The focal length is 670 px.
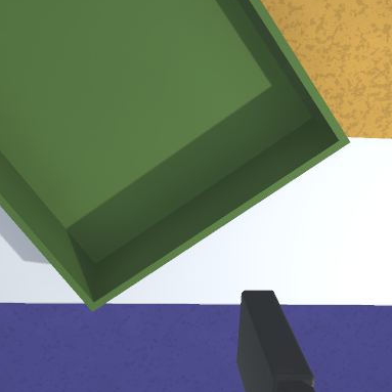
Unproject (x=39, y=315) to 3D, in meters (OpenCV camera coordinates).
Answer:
(-0.314, 0.241, 1.325)

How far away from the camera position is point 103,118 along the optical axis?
1.473 ft

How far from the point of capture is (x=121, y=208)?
0.474 m

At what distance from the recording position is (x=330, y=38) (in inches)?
17.81

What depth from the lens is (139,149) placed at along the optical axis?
1.509 ft

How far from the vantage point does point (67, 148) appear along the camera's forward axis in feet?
1.487

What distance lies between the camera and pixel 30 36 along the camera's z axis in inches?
16.68

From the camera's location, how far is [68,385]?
4.565ft

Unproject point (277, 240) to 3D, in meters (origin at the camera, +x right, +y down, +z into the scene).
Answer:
(0.059, 0.032, 0.502)

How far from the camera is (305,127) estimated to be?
0.461m

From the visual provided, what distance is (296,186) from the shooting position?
0.489 metres
